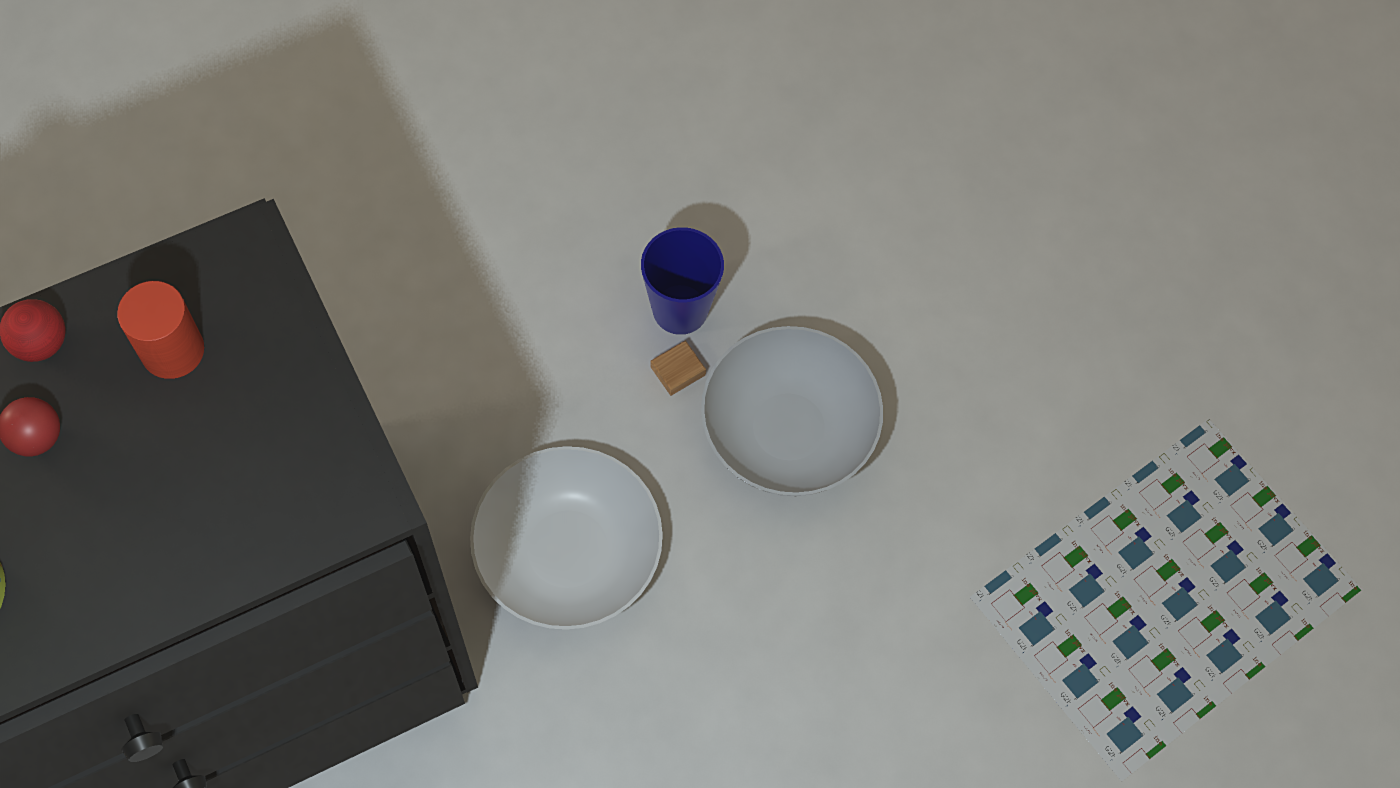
the ball @ 32,330 → the block @ 678,368 length (meters):
0.68
the bowl @ 566,537 distance from lens (meters):
1.80
viewer distance to the ball @ 32,330 (meters):
1.32
lens-to-point at 502,255 distance (meters):
1.91
true distance the bowl @ 566,537 to the cup @ 681,276 (meters):
0.28
lens-to-block @ 678,368 distance (meters):
1.85
the cup @ 681,276 observed depth (meters):
1.88
